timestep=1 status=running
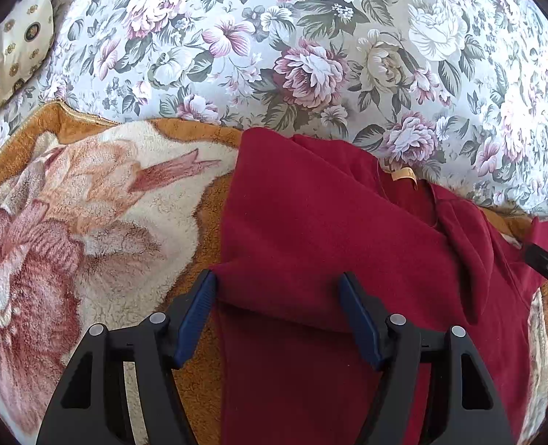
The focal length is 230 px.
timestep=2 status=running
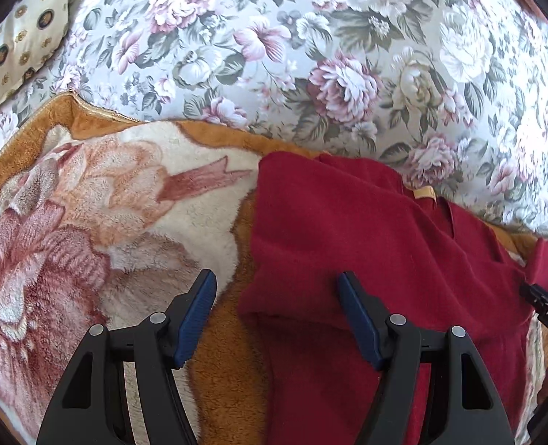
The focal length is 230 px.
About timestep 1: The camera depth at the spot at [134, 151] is 21.1cm.
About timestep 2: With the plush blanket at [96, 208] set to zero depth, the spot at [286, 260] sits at -3.3cm.
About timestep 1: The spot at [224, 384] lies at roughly 9.4cm from the camera.
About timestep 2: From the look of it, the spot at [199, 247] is 16.0cm from the camera.
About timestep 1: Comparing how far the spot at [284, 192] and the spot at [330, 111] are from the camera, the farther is the spot at [330, 111].
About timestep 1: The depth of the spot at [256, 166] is 15.7cm.
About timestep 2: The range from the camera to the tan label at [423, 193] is 23.7cm.
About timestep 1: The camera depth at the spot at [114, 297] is 11.8cm.
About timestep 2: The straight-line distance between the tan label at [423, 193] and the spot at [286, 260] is 22.2cm.
